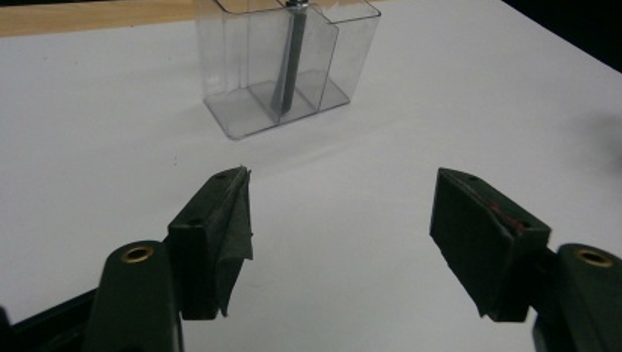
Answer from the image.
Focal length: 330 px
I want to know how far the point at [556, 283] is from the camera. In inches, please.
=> 2.4 inches.
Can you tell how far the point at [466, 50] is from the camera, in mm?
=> I'd say 428 millimeters.
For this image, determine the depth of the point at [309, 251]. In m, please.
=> Maybe 0.210 meters.
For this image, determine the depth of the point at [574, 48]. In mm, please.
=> 495 millimeters from the camera.
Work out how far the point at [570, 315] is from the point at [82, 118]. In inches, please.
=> Around 11.6 inches, point to point.
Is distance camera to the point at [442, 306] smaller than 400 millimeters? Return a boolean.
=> true
